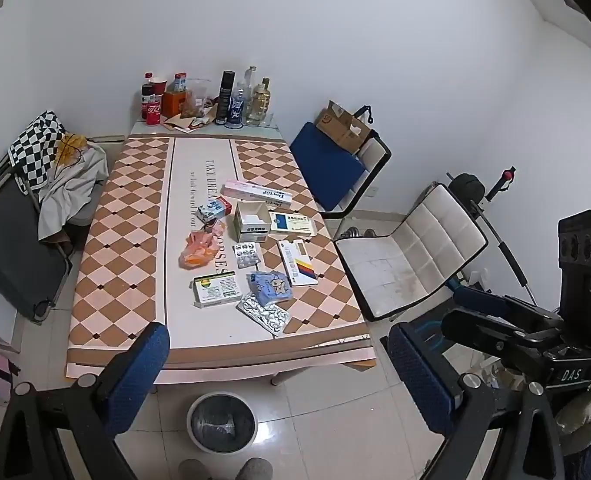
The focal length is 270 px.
- depth from camera for the surface at (x=485, y=135)
- 1618 mm
- Check the photo: how much farther is the surface at (x=393, y=271) than the surface at (x=341, y=463)?
- 424 mm
- The surface at (x=162, y=203) — depth?
- 666 mm
- the depth at the surface at (x=430, y=248)?
- 1211 mm
- What distance separates the surface at (x=214, y=134) from the camera?
- 983 mm
- Could you estimate how far the surface at (x=238, y=326) is from the camera?
- 524 mm
